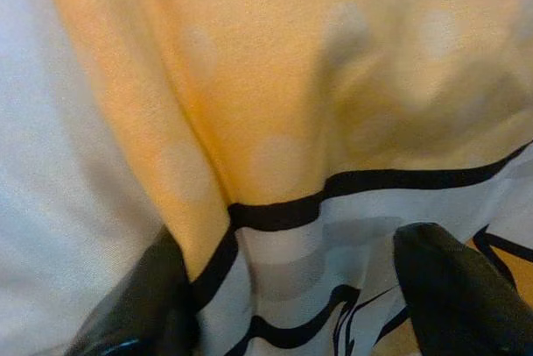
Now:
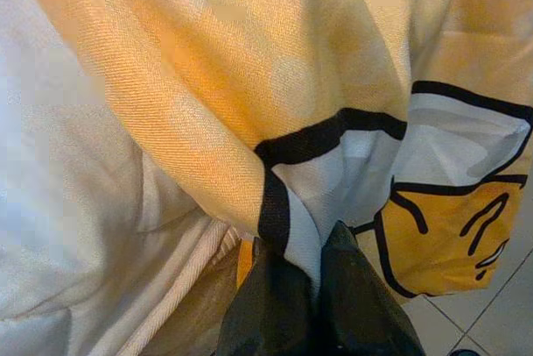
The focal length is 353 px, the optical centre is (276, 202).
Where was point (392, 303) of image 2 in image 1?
on the gripper
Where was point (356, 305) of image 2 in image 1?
on the gripper
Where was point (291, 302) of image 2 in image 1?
on the gripper
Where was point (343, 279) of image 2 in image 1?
on the gripper
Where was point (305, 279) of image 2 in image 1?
on the gripper
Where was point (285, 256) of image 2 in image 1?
moved
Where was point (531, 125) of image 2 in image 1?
out of view
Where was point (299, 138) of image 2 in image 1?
moved
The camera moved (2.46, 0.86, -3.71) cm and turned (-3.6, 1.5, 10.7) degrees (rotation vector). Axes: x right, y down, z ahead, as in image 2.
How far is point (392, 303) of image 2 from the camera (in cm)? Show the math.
Match in image 1: it moves with the camera, so can't triangulate
Depth by eye ~ 6.6 cm
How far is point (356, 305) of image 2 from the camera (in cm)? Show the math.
Match in image 1: it moves with the camera, so can't triangulate
Depth by eye ~ 6.2 cm
